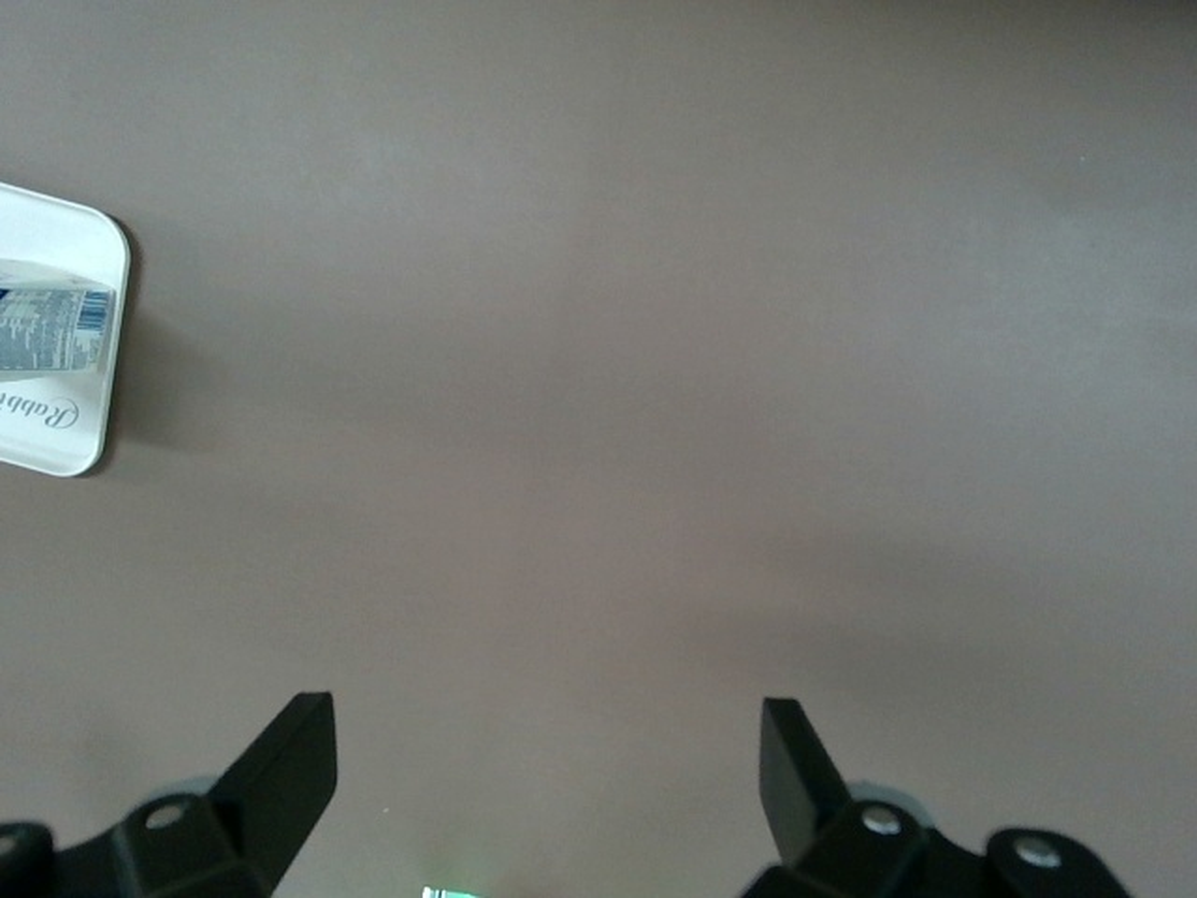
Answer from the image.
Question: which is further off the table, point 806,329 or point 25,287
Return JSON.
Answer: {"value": "point 25,287"}

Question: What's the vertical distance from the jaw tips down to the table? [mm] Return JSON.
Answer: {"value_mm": 426}

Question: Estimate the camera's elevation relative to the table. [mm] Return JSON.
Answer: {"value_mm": 575}

